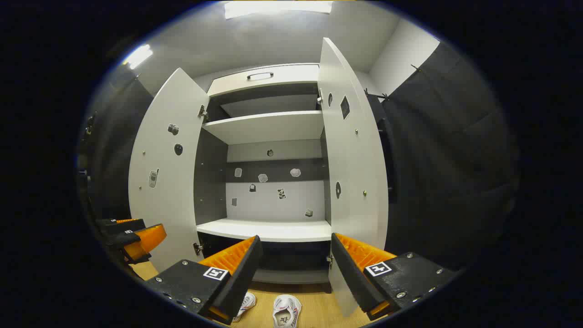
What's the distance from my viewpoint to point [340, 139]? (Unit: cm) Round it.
29 centimetres
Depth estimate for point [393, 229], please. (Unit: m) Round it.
0.68 metres
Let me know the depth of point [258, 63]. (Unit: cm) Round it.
164 centimetres
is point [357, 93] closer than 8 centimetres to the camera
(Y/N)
N
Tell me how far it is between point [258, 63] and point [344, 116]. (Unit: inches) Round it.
90 inches
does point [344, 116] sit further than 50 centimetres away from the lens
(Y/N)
N
